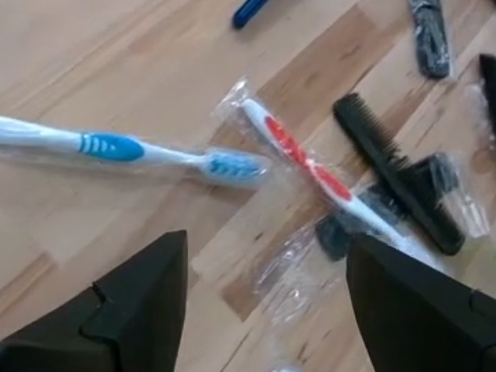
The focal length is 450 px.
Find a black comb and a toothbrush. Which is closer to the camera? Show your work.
Black comb: at (411, 190), depth ≈ 30.0 cm
Toothbrush: at (227, 166), depth ≈ 24.7 cm
Depths: 24.7 < 30.0
Closer: toothbrush
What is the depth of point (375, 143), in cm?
30.2
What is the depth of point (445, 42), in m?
0.355
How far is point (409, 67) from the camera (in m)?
0.340
